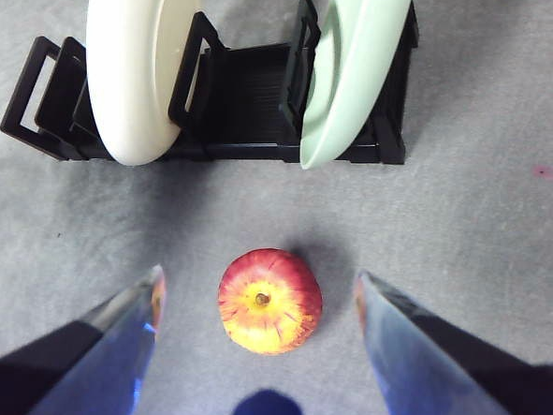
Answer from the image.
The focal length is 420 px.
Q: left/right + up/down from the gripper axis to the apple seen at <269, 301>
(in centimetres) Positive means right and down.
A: 0.6, 8.8
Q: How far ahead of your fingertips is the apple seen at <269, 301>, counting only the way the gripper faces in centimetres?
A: 11.7
